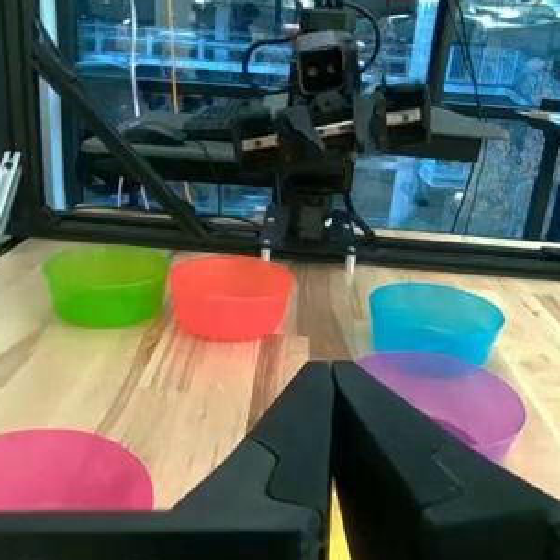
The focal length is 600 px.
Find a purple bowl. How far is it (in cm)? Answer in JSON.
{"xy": [465, 399], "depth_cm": 42.8}
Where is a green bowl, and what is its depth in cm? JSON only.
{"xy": [127, 291], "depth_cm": 53.0}
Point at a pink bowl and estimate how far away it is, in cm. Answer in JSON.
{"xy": [37, 469], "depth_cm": 30.9}
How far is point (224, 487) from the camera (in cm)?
6.2
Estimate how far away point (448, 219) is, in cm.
323.4
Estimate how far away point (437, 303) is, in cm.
55.7
